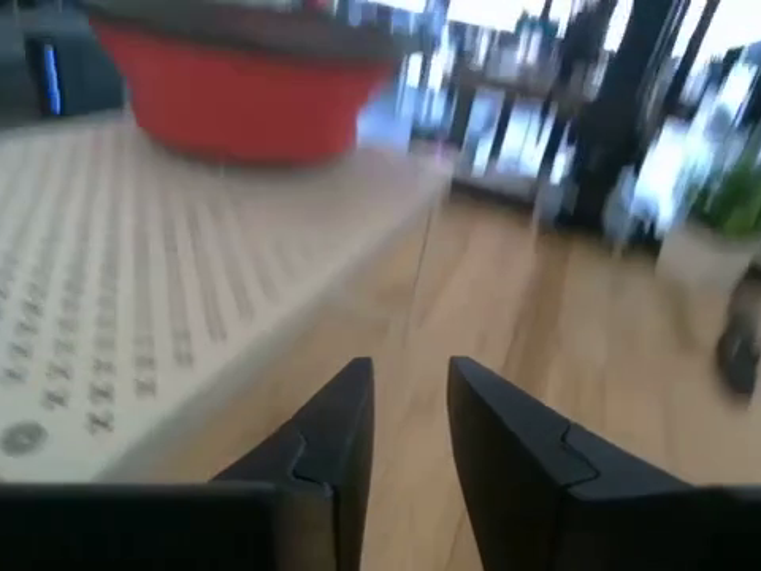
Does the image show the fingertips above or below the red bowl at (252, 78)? The fingertips appear below the red bowl at (252, 78) in the image.
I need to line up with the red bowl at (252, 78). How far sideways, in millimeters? Something like 67 millimeters left.
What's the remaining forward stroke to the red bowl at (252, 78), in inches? Around 7 inches to go.
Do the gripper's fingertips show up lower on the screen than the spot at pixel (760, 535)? No.
